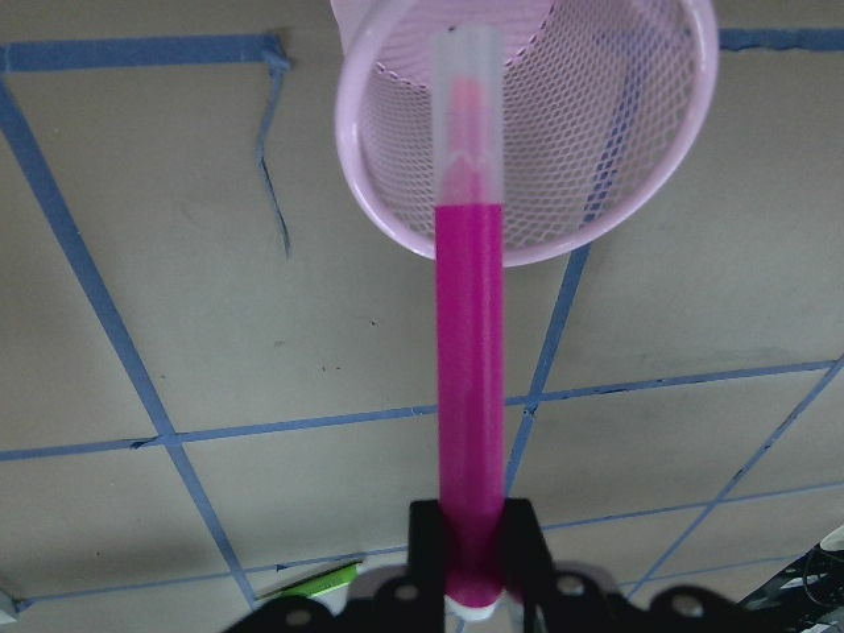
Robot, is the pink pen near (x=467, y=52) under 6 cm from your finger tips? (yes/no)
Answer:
No
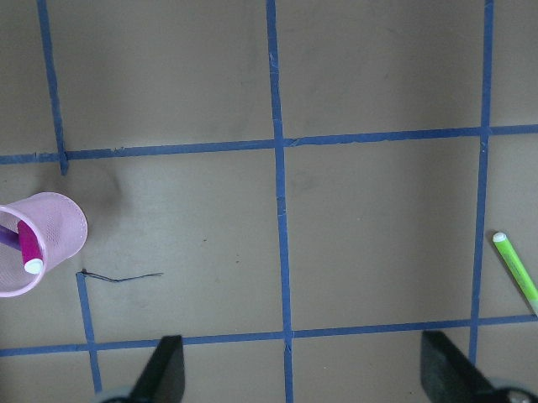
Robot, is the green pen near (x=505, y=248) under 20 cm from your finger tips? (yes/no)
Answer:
No
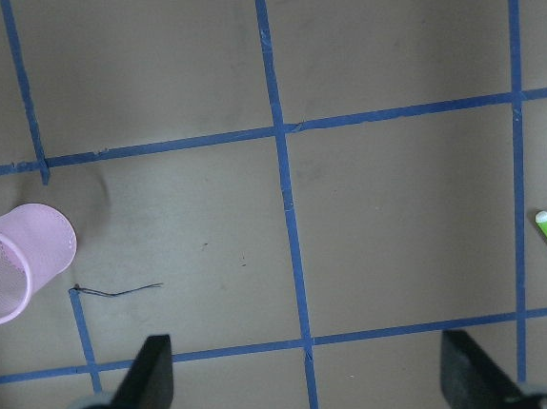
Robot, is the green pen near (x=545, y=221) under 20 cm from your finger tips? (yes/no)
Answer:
No
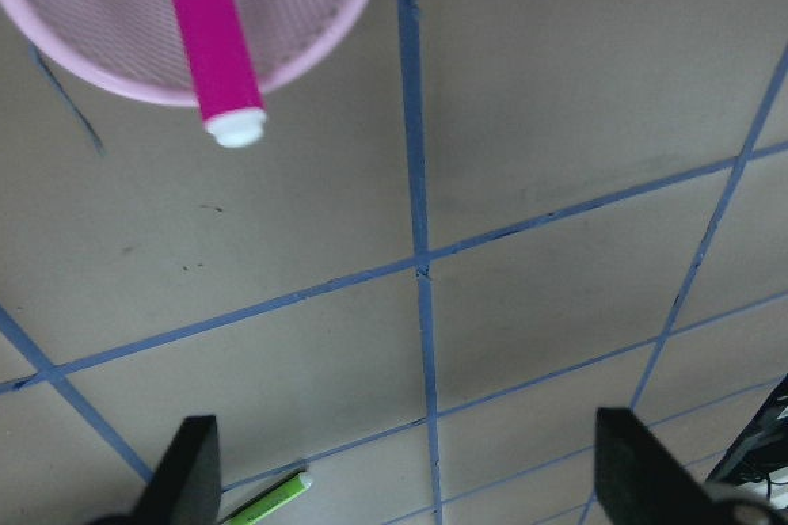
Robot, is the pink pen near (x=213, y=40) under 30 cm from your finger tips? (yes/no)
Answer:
Yes
